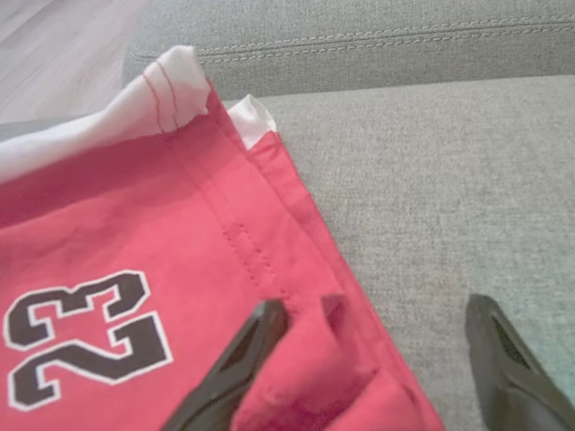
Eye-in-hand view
I'd like to know how much farther the spot at pixel (11, 14) is than the spot at pixel (55, 46) from where the camera is. [cm] Digits only.
33

Give the depth of the spot at pixel (91, 17) relative to the camera. [cm] Digits only.
156

Estimate depth: the spot at pixel (0, 71). [cm] Digits only.
141

